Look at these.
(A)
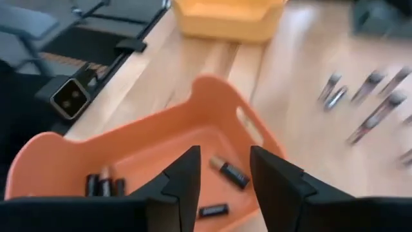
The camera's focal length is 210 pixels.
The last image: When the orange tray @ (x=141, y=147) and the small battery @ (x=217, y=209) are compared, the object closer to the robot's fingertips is the small battery.
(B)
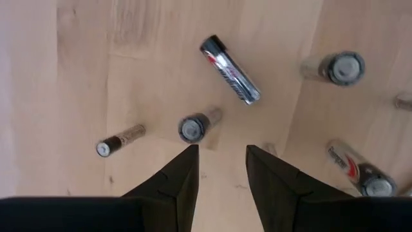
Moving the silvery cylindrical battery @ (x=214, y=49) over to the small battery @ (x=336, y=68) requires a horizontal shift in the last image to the right.
